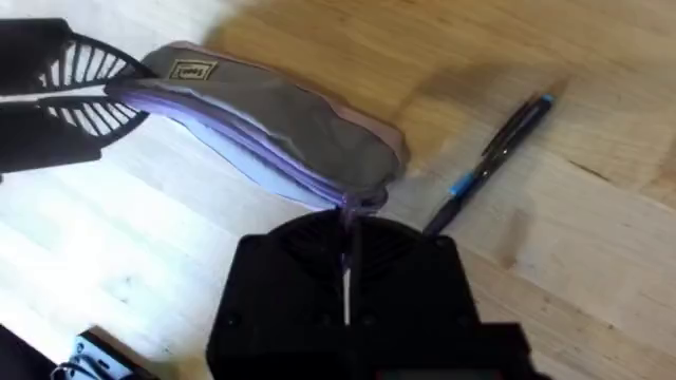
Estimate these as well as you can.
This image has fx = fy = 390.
As far as I can tell, the surface at (444, 57) is 28 centimeters from the camera.
The surface at (269, 209) lies at roughly 34 centimeters from the camera.
Straight-line distance, the surface at (603, 79) to the surface at (79, 138): 34 centimeters.
For the surface at (279, 201) versus the surface at (603, 79), closer to the camera is the surface at (603, 79).
Measured point to point, the surface at (279, 201) and the surface at (430, 32) are 18 centimeters apart.
Measured from the camera, the surface at (154, 195) sits behind the surface at (79, 138) by 13 centimeters.
The depth of the surface at (430, 32) is 28 centimeters.
